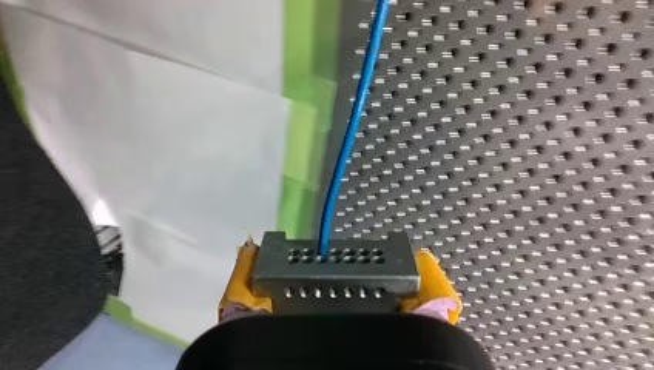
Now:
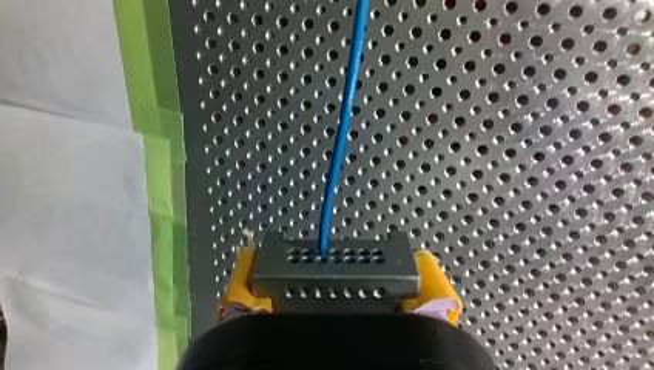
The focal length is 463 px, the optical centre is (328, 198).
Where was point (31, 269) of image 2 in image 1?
[157, 210]
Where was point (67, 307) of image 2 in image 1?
[186, 250]
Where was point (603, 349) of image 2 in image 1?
out of view
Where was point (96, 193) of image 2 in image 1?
[233, 150]
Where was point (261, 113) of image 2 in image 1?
[418, 91]
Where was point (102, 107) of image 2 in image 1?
[254, 69]
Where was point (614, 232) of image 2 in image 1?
out of view
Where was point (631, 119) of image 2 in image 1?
out of view
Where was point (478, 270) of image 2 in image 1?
[625, 277]
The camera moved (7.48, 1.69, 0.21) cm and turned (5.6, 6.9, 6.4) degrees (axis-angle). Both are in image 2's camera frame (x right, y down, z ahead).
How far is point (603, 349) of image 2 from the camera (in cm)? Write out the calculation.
Same point in image 1: out of view, so can't triangulate
Estimated depth: about 40.4 cm
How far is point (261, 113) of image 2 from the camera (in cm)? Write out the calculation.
Same point in image 1: (418, 91)
Lens distortion: small
Corrected for the turn = (418, 91) rotated by (-5.6, -6.9, -6.4) degrees = (351, 133)
Shift in x = 351 - 261 = 90 px
Pixels from centre = 351 - 328 = 23 px
Depth = (focal length * move right - pixels from centre * move ahead) / shift = (463 * 7.48 - 23 * 0.21) / 90 = (3463.24 - 4.83) / 90 = 3458.41 / 90 = 38.4 cm
